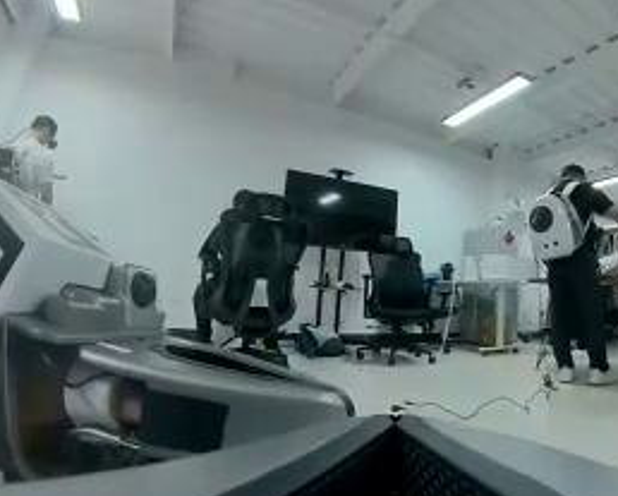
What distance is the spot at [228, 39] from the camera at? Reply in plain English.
The estimated depth of the spot at [228, 39] from the camera is 3.41 metres.

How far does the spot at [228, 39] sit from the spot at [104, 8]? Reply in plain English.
The 3D distance between the spot at [104, 8] and the spot at [228, 39] comes to 1.23 metres.

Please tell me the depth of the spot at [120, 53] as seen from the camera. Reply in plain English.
Looking through the camera, the spot at [120, 53] is about 3.44 metres away.

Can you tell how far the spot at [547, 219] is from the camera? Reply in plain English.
Relative to the camera, the spot at [547, 219] sits at a depth of 2.02 metres.

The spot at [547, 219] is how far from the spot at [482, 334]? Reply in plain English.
The Euclidean distance from the spot at [482, 334] to the spot at [547, 219] measures 1.96 metres.

